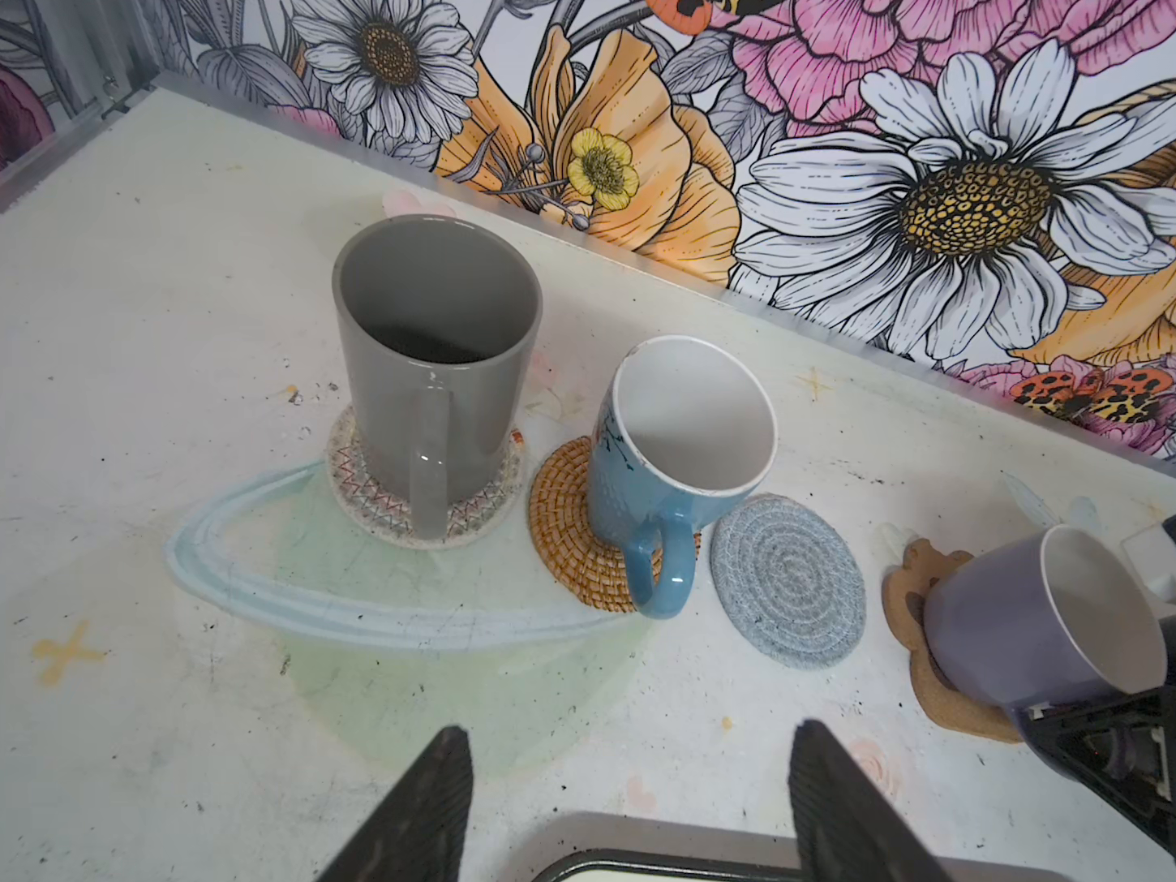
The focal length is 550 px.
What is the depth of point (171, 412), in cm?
28.2
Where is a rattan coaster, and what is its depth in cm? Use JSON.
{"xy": [586, 563], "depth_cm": 31.1}
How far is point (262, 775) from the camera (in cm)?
22.4
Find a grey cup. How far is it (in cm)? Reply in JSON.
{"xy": [435, 286], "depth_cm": 25.7}
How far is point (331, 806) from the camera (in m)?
0.226
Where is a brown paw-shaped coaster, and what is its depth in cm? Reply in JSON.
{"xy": [949, 705], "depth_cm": 34.1}
